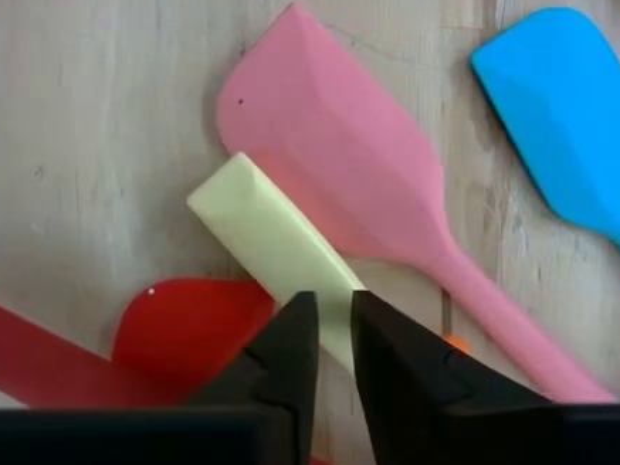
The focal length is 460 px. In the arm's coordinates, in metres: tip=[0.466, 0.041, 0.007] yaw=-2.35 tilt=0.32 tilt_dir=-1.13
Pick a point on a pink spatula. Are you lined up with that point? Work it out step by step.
Pink spatula: pixel (344, 169)
Spot straight below the gripper: (333, 303)
Error right in the image ≈ 0.001 m
Error up in the image ≈ 0.035 m
Image right, in the arm's axes = (cos(yaw), sin(yaw)) = (cos(-2.35), sin(-2.35)) = (-0.703, -0.711)
Image up, in the arm's axes = (-sin(yaw), cos(yaw)) = (0.711, -0.703)
Move = error right × image right + error up × image up = 0.001 × (-0.703, -0.711) + 0.035 × (0.711, -0.703) = (0.024, -0.025) m
Target = tip + move = (0.466, 0.041) + (0.024, -0.025) = (0.490, 0.016) m
Length of the move = √(0.024² + (-0.025)²) = 0.035 m
Lined up (within 0.02 m)? 0.035 ≥ 0.02, so no
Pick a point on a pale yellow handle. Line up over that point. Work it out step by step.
Pale yellow handle: pixel (273, 227)
Spot straight below the gripper: (333, 303)
Error right in the image ≈ -0.017 m
Error up in the image ≈ 0.021 m
Image right, in the arm's axes = (cos(yaw), sin(yaw)) = (cos(-2.35), sin(-2.35)) = (-0.703, -0.711)
Image up, in the arm's axes = (-sin(yaw), cos(yaw)) = (0.711, -0.703)
Move = error right × image right + error up × image up = -0.017 × (-0.703, -0.711) + 0.021 × (0.711, -0.703) = (0.027, -0.003) m
Target = tip + move = (0.466, 0.041) + (0.027, -0.003) = (0.493, 0.038) m
Length of the move = √(0.027² + (-0.003)²) = 0.027 m
Lined up before moving (within 0.02 m)? 0.027 ≥ 0.02, so no
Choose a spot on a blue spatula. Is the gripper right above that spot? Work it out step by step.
Blue spatula: pixel (579, 141)
Spot straight below the gripper: (333, 303)
Error right in the image ≈ 0.066 m
Error up in the image ≈ 0.044 m
Image right, in the arm's axes = (cos(yaw), sin(yaw)) = (cos(-2.35), sin(-2.35)) = (-0.703, -0.711)
Image up, in the arm's axes = (-sin(yaw), cos(yaw)) = (0.711, -0.703)
Move = error right × image right + error up × image up = 0.066 × (-0.703, -0.711) + 0.044 × (0.711, -0.703) = (-0.015, -0.078) m
Target = tip + move = (0.466, 0.041) + (-0.015, -0.078) = (0.451, -0.037) m
Length of the move = √((-0.015)² + (-0.078)²) = 0.079 m
Lined up (within 0.02 m)? 0.079 ≥ 0.02, so no
